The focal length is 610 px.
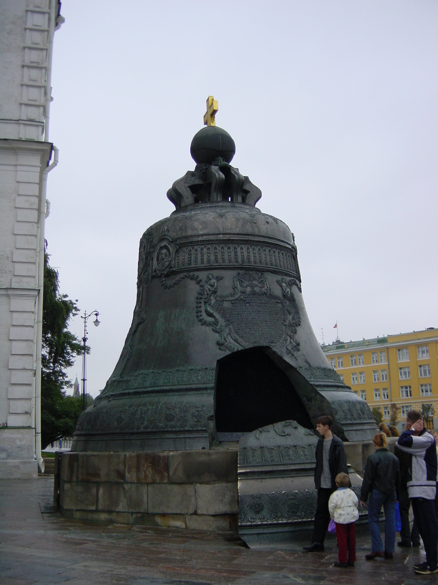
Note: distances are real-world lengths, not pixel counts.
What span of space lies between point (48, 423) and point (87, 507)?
21.8 meters

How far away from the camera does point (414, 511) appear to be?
4.66 m

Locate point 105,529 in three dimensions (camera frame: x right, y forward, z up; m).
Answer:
(-1.02, 5.47, -2.12)

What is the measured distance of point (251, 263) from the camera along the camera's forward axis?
669cm

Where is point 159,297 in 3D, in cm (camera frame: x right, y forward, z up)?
(-66, 680, -5)

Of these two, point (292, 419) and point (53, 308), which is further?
point (53, 308)

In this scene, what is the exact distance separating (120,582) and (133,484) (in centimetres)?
191

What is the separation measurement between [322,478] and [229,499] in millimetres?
886

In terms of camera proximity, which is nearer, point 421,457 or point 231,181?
point 421,457

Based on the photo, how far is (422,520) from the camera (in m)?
4.54

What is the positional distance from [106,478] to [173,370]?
47.2 inches

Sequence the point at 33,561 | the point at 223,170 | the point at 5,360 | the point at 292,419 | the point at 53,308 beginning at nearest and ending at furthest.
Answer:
the point at 33,561
the point at 292,419
the point at 223,170
the point at 5,360
the point at 53,308

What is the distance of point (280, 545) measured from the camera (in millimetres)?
4867

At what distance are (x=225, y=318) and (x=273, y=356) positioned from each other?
2.08 feet

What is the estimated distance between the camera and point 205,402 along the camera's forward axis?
224 inches

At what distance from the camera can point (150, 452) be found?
18.2 ft

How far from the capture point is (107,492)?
574cm

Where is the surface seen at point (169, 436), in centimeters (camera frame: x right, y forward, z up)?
(-45, 559, -131)

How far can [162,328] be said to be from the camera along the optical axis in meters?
6.56

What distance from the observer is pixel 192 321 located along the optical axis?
20.9ft

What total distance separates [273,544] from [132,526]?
1.37m

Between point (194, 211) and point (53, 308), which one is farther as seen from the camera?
point (53, 308)

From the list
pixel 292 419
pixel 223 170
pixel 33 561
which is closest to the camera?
pixel 33 561
